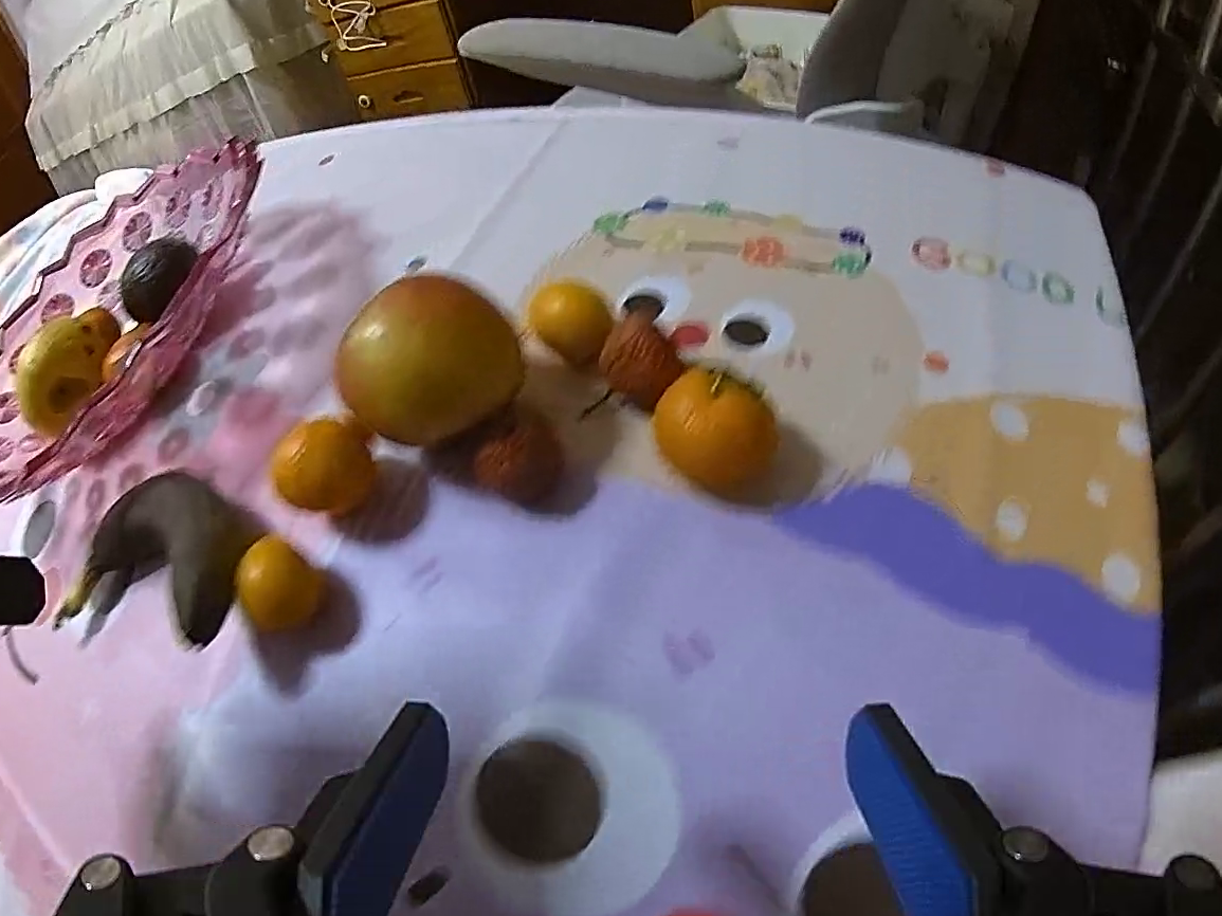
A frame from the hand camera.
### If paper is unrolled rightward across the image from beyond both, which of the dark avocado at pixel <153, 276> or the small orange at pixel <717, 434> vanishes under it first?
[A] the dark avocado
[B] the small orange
A

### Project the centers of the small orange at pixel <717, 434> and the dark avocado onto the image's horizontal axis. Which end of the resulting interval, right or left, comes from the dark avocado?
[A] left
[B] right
A

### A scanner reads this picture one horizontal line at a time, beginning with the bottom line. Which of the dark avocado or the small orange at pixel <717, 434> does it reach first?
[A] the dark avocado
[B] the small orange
B

